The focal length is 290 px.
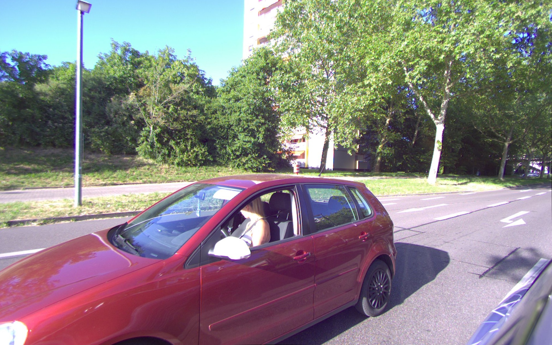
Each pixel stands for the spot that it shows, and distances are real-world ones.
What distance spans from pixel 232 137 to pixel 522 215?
17617 mm

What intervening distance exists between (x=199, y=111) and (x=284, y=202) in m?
20.1

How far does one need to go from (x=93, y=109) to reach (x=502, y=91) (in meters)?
30.4

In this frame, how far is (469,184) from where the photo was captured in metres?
24.8

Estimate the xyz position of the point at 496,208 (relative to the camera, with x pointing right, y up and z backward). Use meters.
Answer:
(9.14, -1.53, -11.66)

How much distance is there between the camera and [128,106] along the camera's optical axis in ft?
65.3

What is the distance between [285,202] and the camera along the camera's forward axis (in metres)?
4.08

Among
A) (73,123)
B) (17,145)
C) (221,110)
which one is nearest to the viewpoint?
(17,145)

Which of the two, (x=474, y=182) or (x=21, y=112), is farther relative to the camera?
(x=474, y=182)

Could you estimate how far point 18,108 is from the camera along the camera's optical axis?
1722cm

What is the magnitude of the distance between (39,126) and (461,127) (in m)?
56.2

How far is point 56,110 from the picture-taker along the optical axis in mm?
18070

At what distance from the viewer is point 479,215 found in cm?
985

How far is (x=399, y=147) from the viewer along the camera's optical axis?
132 feet

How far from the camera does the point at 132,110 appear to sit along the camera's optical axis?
2012cm

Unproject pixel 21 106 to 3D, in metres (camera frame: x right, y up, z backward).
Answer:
(-15.15, 3.65, -17.21)

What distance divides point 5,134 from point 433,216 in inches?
881

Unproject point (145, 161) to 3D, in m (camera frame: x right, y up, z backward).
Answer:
(-8.32, 0.51, -18.79)

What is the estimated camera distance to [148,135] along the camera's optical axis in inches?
761

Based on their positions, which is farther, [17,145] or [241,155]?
[241,155]

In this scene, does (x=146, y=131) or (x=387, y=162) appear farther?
(x=387, y=162)

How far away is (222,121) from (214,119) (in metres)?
0.56

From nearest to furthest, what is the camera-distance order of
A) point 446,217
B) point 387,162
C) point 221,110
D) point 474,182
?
point 446,217
point 221,110
point 474,182
point 387,162
